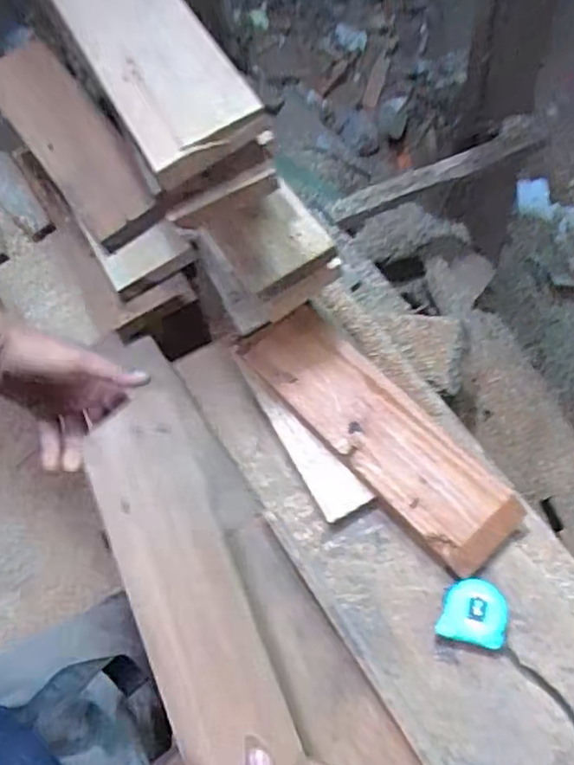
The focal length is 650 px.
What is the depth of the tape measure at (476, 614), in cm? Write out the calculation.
Endpoints: (441, 604), (509, 621)
Actual size ~ 7.4 cm
Size in pixels = sqrt((509 - 441)**2 + (621 - 604)**2) = 70 px
Distance = focal length * actual size / size in pixels = 650 * 7.4 / 70 = 68.7 cm
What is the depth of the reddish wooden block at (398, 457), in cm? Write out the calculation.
Endpoints: (272, 322), (499, 549)
Actual size ~ 38.2 cm
Size in pixels = sqrt((499 - 272)**2 + (549 - 322)**2) = 321 px
Distance = focal length * actual size / size in pixels = 650 * 38.2 / 321 = 77.4 cm
